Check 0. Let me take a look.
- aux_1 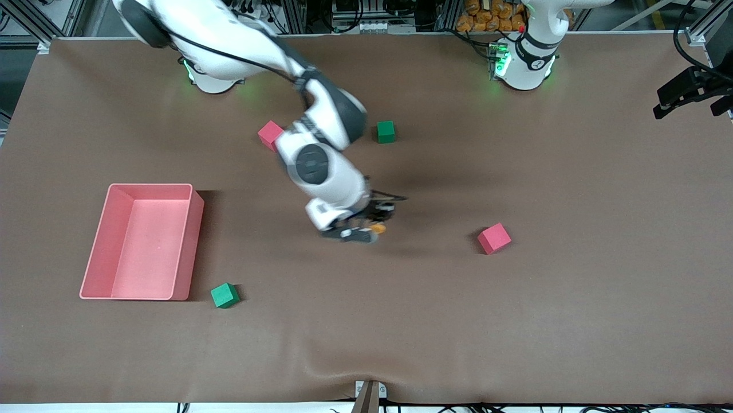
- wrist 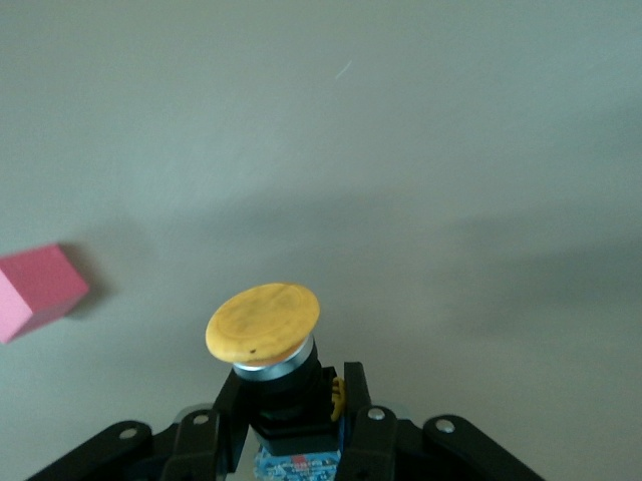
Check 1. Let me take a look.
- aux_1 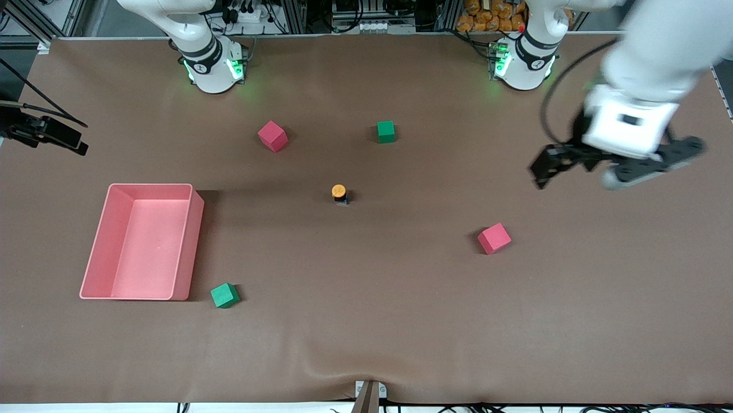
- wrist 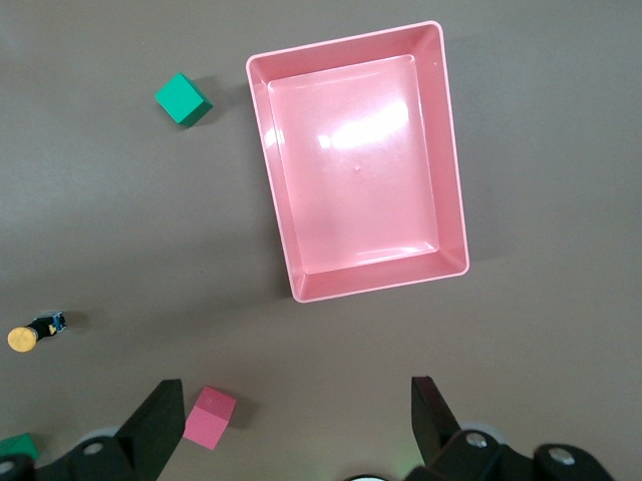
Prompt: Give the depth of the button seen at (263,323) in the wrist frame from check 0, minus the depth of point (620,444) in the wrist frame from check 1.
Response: -557 mm.

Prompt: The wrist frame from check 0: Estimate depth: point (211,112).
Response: 292 mm.

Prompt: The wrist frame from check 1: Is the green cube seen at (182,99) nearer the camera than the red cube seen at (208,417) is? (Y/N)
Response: Y.

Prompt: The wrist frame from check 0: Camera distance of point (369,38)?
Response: 253 mm.

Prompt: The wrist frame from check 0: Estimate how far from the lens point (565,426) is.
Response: 277 mm.

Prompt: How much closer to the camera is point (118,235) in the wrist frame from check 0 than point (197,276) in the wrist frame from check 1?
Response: 285 mm.

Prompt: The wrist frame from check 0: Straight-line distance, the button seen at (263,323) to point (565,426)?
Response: 265 mm.

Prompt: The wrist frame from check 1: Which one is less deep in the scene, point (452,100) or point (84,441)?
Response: Point (84,441).

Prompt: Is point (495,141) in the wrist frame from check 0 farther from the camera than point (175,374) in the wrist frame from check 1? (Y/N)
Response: N.

